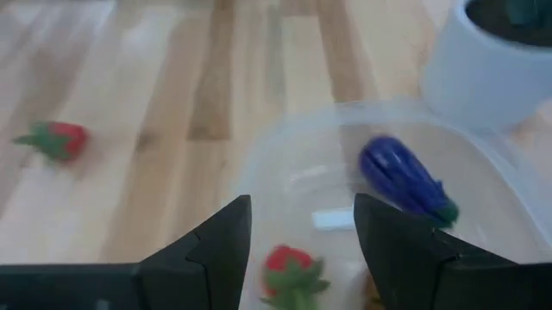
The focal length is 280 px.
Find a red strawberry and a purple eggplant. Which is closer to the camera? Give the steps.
Red strawberry: pixel (292, 271), depth: about 15.0 cm
Purple eggplant: pixel (405, 182), depth: about 17.3 cm
Compare the depths: 15.0 < 17.3
Closer: red strawberry
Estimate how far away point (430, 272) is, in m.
0.061
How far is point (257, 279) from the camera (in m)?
0.176
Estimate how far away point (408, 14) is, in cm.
33.5
